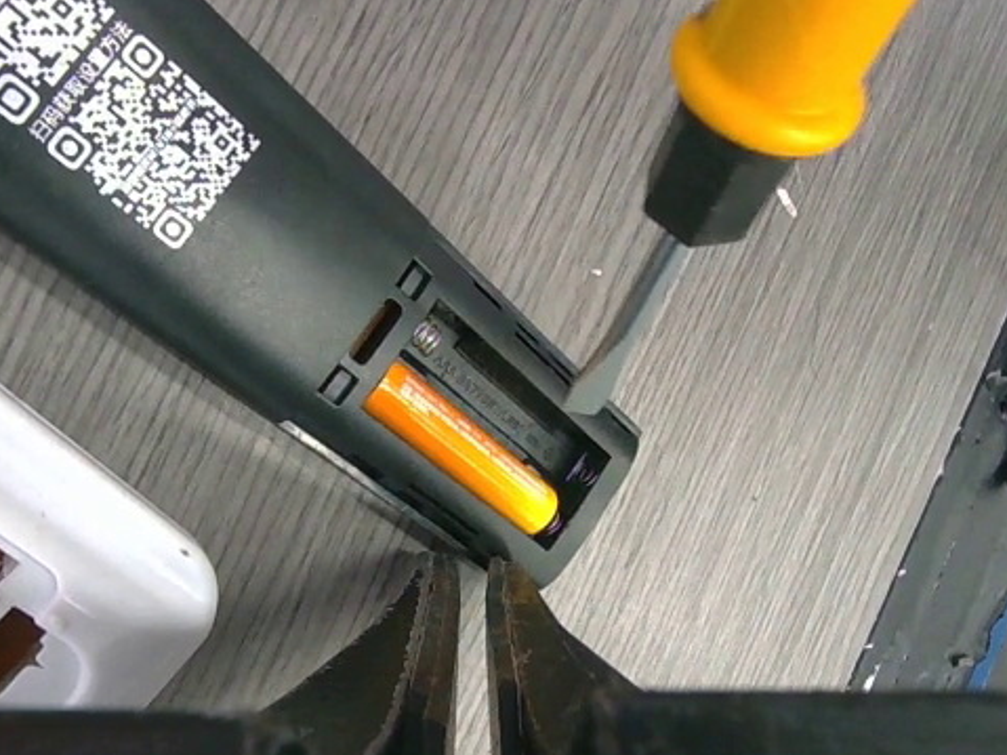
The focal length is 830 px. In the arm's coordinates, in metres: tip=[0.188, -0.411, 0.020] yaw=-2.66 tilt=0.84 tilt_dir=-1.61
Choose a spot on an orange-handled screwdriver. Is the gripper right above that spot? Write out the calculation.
Orange-handled screwdriver: at (772, 62)
Where the gripper would land: (452, 563)
Gap right in the picture ≈ -0.011 m (measured parallel to the ground, though from here the point appears right of the landing spot)
Gap up in the picture ≈ 0.065 m
Picture right, in the arm's axes = (cos(yaw), sin(yaw)) = (cos(-2.66), sin(-2.66)) = (-0.886, -0.463)
Picture up, in the arm's axes = (-sin(yaw), cos(yaw)) = (0.463, -0.886)
Move = gap right · picture right + gap up · picture up = -0.011 · (-0.886, -0.463) + 0.065 · (0.463, -0.886) = (0.040, -0.052) m
Goal = tip + move = (0.188, -0.411) + (0.040, -0.052) = (0.228, -0.463) m
Length of the move = √(0.040² + (-0.052)²) = 0.066 m
Lined up (within 0.02 m)? 0.066 ≥ 0.02, so no
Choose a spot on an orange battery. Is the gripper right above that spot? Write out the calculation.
Orange battery: at (404, 404)
Where the gripper would land: (452, 563)
Gap right in the picture ≈ -0.016 m
Gap up in the picture ≈ 0.031 m
Picture right, in the arm's axes = (cos(yaw), sin(yaw)) = (cos(-2.66), sin(-2.66)) = (-0.886, -0.463)
Picture up, in the arm's axes = (-sin(yaw), cos(yaw)) = (0.463, -0.886)
Move = gap right · picture right + gap up · picture up = -0.016 · (-0.886, -0.463) + 0.031 · (0.463, -0.886) = (0.029, -0.020) m
Goal = tip + move = (0.188, -0.411) + (0.029, -0.020) = (0.217, -0.431) m
Length of the move = √(0.029² + (-0.020)²) = 0.035 m
Lined up (within 0.02 m)? 0.035 ≥ 0.02, so no
